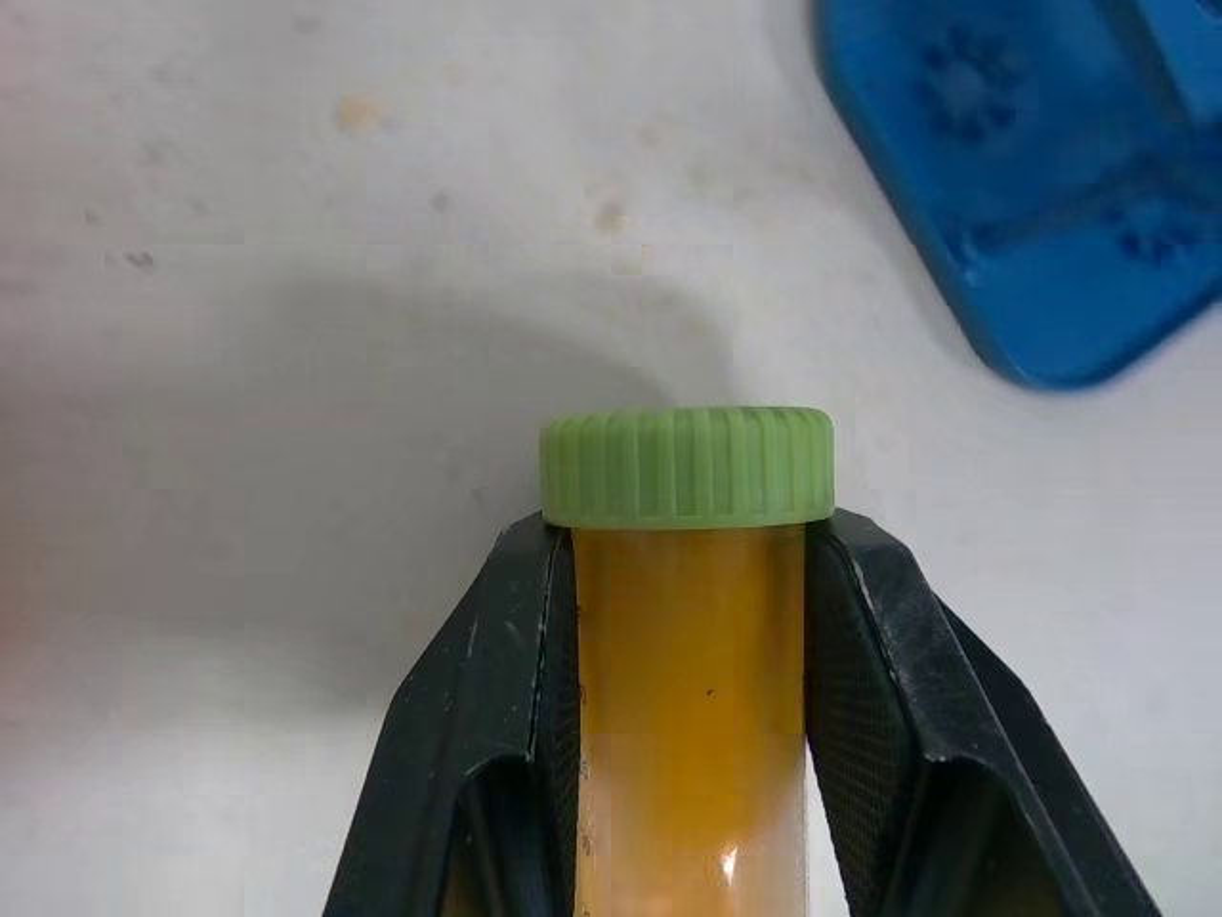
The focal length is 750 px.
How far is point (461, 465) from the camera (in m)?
0.10
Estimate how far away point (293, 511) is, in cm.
9.9
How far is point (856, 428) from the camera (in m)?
0.11
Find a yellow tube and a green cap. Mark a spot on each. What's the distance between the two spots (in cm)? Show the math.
Yellow tube: at (690, 705), depth ≈ 8.3 cm
Green cap: at (690, 465), depth ≈ 7.9 cm
Offset across the image ≈ 2.7 cm
Depth offset = 8.3 - 7.9 = 0.4 cm
Distance = √(offset across the image² + depth offset²) = √(2.7² + 0.4²) = 2.7 cm
